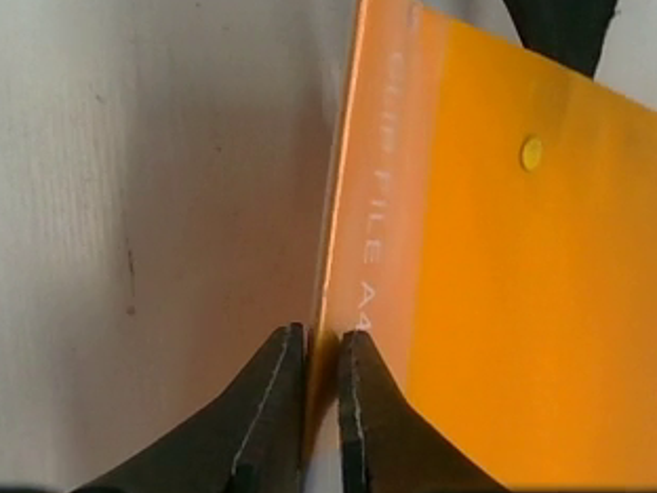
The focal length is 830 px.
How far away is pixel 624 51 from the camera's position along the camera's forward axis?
0.302m

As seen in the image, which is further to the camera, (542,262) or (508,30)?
(508,30)

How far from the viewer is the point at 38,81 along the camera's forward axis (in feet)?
0.721

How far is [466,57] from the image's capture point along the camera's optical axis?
0.565 feet

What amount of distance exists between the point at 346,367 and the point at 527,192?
0.078 meters

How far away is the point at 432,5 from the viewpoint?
0.268m

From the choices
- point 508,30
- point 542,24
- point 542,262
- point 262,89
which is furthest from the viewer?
point 508,30

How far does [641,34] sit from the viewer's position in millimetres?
305

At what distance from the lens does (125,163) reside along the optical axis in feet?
0.751

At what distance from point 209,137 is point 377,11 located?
99 millimetres

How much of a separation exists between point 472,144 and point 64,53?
0.379 feet

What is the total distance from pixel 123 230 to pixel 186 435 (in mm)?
142

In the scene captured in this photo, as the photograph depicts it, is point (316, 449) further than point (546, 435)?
No

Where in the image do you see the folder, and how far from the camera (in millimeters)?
(567,312), 199 millimeters

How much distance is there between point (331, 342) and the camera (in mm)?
142

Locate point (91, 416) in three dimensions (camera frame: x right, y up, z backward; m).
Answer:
(-0.065, -0.046, -0.226)

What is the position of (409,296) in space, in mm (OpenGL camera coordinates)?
(16, -10, -163)

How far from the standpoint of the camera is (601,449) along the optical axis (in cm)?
21.3
